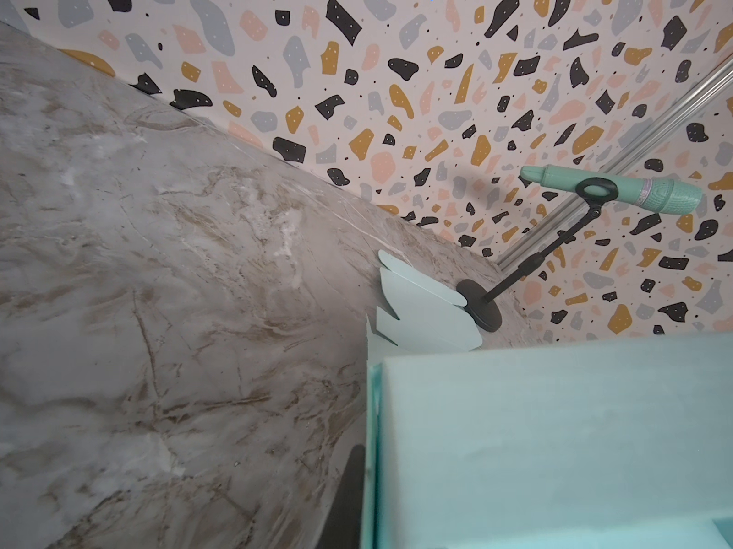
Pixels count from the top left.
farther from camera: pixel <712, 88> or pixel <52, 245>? Pixel <712, 88> is farther.
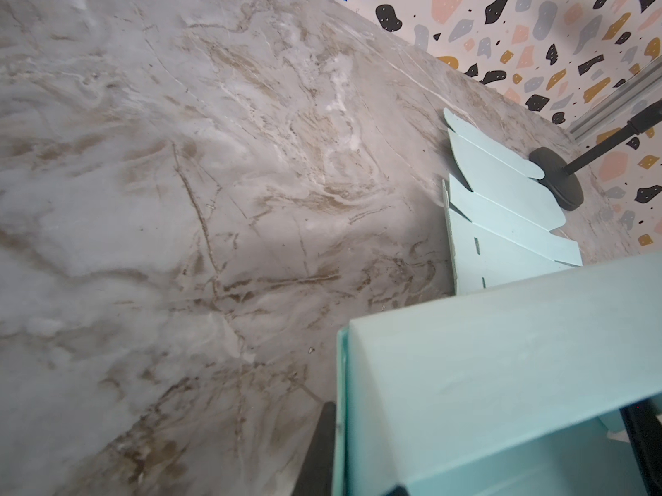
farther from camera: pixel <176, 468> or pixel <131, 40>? Pixel <131, 40> is farther.
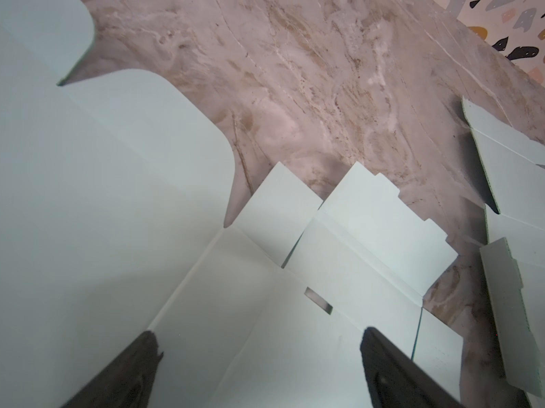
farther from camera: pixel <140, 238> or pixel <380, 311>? Pixel <380, 311> is farther.
